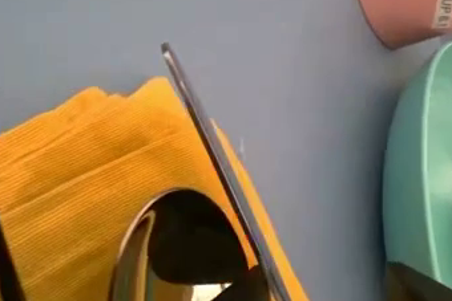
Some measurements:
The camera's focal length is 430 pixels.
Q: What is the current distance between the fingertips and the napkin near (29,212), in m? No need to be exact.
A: 0.07
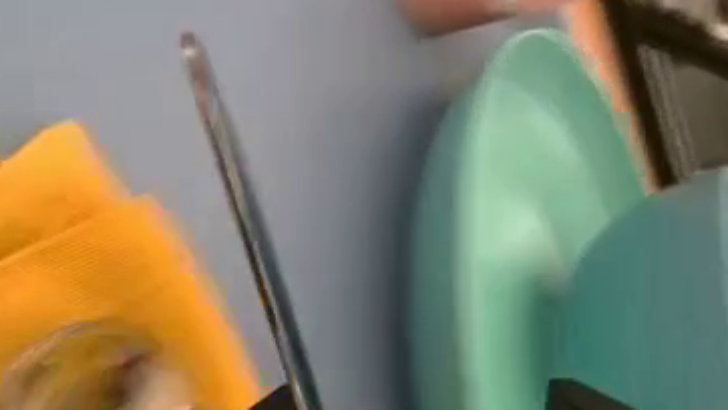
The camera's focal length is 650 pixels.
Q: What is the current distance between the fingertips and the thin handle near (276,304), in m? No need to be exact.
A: 0.06
